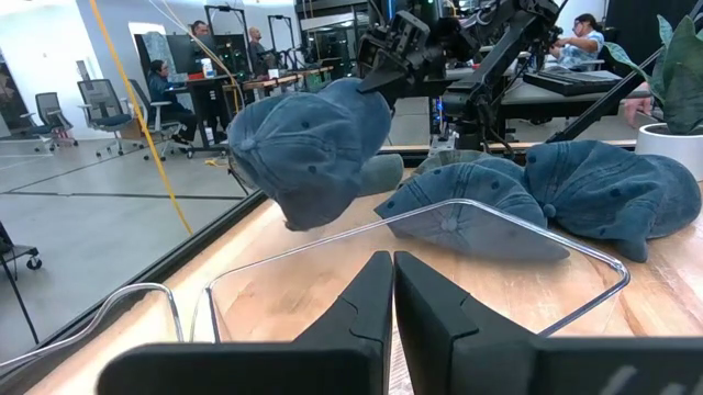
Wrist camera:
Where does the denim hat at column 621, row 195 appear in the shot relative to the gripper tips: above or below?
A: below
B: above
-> B: above
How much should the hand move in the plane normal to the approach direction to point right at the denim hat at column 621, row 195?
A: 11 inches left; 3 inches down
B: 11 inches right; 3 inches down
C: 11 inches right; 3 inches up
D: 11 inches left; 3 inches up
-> B: 11 inches right; 3 inches down
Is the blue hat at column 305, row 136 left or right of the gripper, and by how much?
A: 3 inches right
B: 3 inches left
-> B: 3 inches left
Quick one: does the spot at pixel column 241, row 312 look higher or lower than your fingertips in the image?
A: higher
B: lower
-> B: lower
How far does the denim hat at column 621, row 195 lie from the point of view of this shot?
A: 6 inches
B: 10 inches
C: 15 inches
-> C: 15 inches
